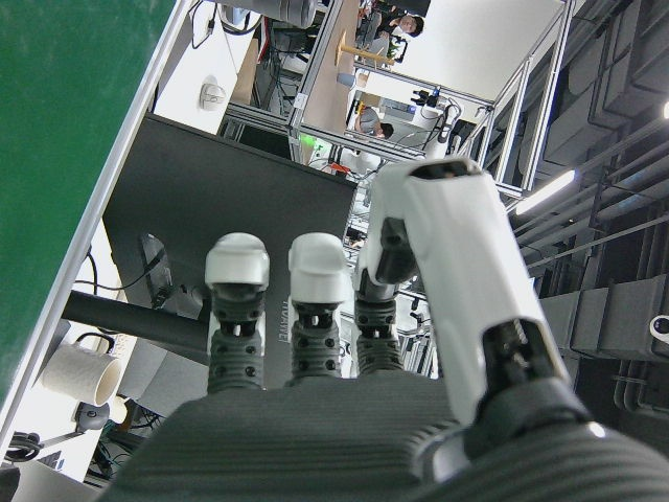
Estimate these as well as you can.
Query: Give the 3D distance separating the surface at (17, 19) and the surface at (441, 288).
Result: around 183mm
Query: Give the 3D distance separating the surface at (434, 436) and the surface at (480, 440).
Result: around 10mm
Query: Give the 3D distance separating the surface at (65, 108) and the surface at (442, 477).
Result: around 218mm
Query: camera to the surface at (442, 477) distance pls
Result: around 81mm
